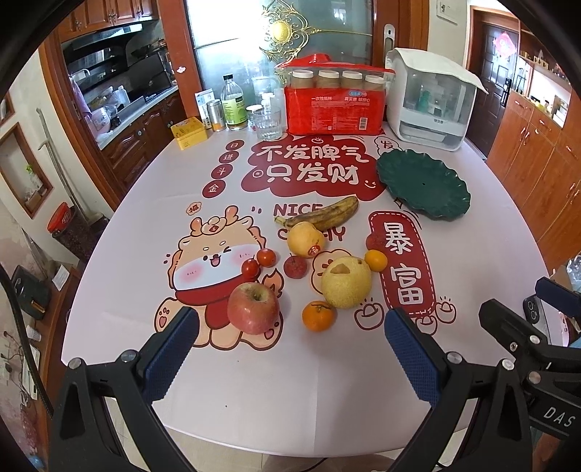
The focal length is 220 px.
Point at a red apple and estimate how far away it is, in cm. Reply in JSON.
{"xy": [253, 305], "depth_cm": 25.5}
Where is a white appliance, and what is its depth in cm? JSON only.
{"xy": [432, 92], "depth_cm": 42.1}
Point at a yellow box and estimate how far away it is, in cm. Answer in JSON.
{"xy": [190, 125], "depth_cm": 63.8}
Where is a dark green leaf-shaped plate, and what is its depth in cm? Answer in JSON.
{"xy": [416, 179], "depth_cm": 44.3}
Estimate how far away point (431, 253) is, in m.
0.337
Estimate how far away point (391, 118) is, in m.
0.557
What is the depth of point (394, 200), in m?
0.417
